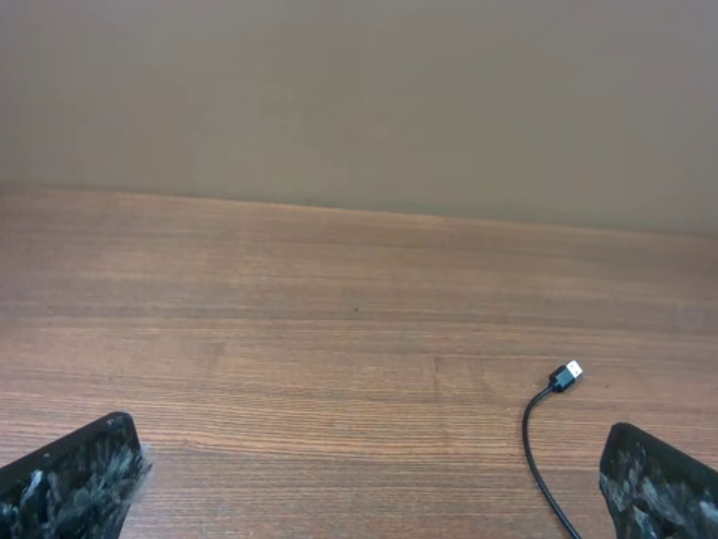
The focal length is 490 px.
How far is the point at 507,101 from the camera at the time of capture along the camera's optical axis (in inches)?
22.25

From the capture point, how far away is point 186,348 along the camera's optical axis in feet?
1.21

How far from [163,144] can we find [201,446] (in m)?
0.41

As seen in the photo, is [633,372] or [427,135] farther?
[427,135]

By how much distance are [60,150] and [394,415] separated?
0.52m

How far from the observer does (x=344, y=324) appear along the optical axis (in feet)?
1.35

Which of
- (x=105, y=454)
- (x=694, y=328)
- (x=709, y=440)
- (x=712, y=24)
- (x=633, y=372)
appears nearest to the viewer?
(x=105, y=454)

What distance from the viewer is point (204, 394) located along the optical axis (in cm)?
33.1

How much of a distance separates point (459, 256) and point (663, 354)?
215 mm

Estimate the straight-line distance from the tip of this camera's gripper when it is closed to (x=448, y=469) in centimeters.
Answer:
22.2

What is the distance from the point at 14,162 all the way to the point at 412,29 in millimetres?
496

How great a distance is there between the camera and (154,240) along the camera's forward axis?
50.7 centimetres

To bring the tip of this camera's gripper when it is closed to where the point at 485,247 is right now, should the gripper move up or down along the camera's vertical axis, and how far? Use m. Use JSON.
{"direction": "up", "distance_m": 0.059}

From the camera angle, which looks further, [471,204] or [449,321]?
[471,204]

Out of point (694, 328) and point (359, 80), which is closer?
point (694, 328)

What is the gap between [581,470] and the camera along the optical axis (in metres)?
0.30

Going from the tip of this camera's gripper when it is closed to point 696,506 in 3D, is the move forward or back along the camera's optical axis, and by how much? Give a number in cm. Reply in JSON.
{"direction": "back", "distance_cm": 2.8}

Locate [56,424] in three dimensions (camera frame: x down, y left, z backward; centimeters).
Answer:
(9.4, 18.5, -30.1)

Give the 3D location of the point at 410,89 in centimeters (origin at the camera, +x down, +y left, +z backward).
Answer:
(-20.9, -6.0, -55.9)

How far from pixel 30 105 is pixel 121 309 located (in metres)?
0.33

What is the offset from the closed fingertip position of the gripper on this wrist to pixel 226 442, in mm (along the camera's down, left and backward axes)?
(71, 83, -203)

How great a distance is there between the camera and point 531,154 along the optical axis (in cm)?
59.8

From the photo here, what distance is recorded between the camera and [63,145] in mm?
587

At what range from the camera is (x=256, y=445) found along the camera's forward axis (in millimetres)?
299

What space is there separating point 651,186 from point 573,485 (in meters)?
0.48

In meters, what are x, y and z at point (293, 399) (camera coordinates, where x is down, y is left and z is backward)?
(0.088, 0.044, -0.334)

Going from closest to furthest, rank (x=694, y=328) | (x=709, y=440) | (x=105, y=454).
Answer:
(x=105, y=454) < (x=709, y=440) < (x=694, y=328)
